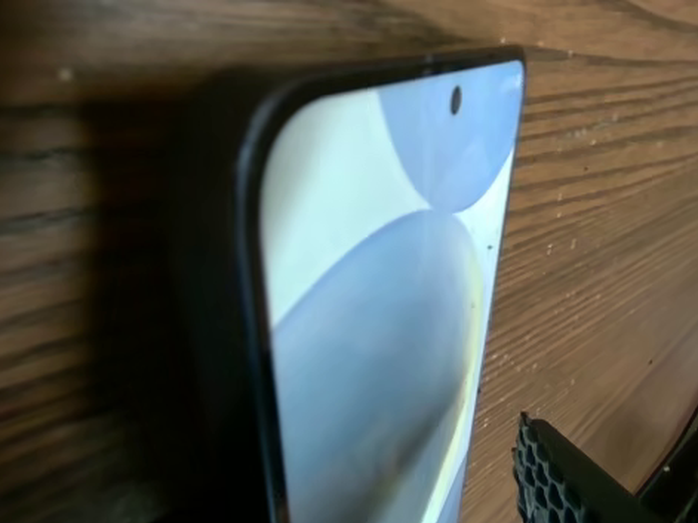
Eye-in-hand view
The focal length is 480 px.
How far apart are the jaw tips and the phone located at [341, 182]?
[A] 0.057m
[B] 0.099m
[A] 0.057m
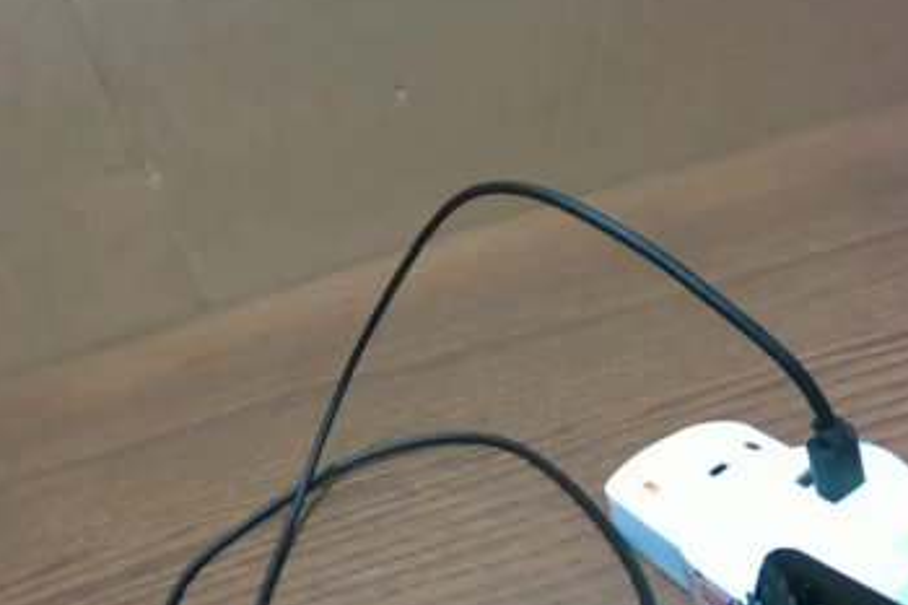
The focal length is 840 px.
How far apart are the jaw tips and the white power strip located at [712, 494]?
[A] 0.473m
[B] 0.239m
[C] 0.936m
[B] 0.239m
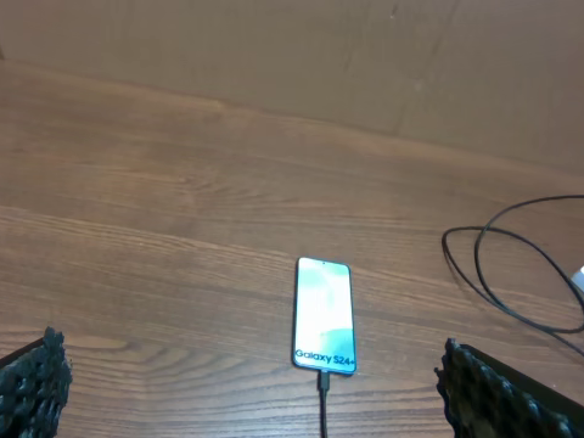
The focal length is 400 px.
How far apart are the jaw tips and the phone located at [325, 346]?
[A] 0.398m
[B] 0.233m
[A] 0.398m
